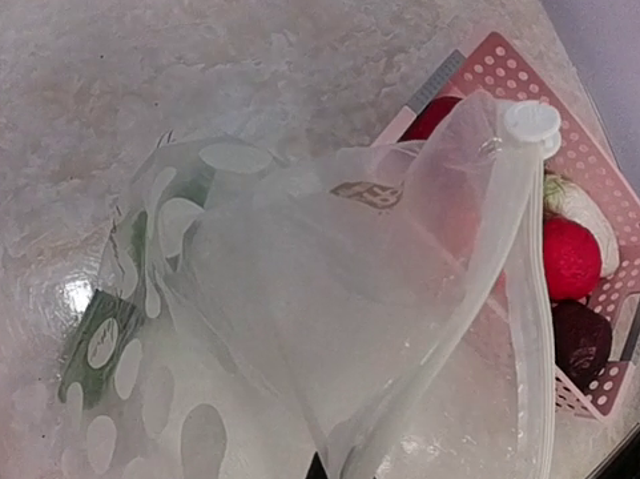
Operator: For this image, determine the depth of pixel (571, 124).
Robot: 37.2 centimetres
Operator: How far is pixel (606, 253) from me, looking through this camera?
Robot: 39.8 centimetres
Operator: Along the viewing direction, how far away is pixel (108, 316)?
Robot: 28.4 centimetres
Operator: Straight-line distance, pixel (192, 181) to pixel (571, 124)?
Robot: 32.5 centimetres
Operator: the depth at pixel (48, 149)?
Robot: 29.1 centimetres
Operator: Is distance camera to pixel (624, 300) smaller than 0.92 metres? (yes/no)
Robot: yes
